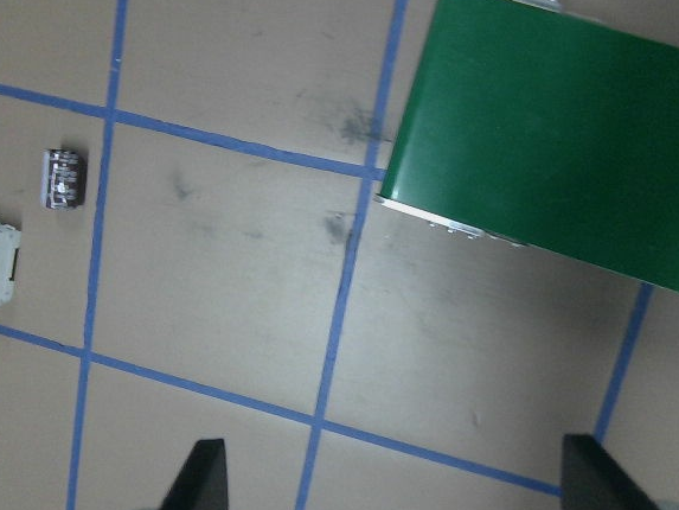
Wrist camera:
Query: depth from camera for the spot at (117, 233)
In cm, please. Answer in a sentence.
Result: From where the picture was taken, the spot at (117, 233) is about 52.6 centimeters away.
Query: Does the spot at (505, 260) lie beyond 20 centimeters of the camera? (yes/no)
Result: yes
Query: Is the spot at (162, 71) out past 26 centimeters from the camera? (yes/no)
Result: yes
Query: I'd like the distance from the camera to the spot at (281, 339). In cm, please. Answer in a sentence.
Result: Seen from the camera, the spot at (281, 339) lies at a depth of 51.6 centimeters.
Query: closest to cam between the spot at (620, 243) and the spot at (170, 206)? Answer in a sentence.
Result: Comparing the spot at (620, 243) and the spot at (170, 206), the smaller distance from the camera belongs to the spot at (620, 243).
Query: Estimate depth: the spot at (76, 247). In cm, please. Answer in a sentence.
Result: From where the picture was taken, the spot at (76, 247) is about 53.8 centimeters away.
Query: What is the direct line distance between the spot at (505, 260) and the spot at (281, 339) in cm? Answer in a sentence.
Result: Measured point to point, the spot at (505, 260) and the spot at (281, 339) are 21.6 centimeters apart.
